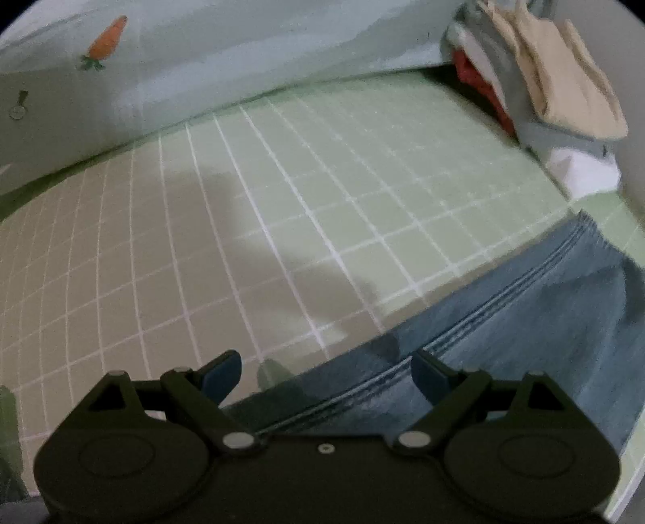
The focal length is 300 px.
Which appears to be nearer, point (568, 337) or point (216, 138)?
point (568, 337)

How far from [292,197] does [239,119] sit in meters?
0.167

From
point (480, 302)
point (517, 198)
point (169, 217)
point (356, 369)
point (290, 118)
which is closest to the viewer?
point (356, 369)

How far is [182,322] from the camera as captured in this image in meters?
0.179

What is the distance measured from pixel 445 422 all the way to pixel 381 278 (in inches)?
5.78

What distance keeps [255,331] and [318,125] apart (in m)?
0.246

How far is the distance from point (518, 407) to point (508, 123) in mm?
420

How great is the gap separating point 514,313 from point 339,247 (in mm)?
140

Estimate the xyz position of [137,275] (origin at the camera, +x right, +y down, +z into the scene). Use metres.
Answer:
(-0.148, -0.003, 0.197)

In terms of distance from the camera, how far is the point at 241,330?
17.9 cm

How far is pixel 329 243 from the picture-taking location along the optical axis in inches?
8.56

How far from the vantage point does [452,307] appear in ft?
0.620

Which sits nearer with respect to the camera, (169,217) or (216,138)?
(169,217)

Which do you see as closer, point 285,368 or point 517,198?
point 285,368

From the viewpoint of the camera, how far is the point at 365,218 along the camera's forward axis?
233mm

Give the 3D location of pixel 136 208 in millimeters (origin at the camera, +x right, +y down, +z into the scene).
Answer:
(-182, -67, 235)

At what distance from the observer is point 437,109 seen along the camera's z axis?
35.9 cm

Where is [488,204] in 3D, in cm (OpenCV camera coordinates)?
(15.3, -7.2, 25.4)

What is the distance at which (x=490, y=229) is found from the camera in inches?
9.33

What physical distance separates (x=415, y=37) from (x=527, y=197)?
30.6cm

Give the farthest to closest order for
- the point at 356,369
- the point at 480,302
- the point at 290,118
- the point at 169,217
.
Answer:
the point at 290,118 > the point at 169,217 > the point at 480,302 > the point at 356,369

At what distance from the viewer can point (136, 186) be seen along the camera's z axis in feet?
0.827

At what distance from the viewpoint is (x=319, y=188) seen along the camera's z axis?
25.0cm
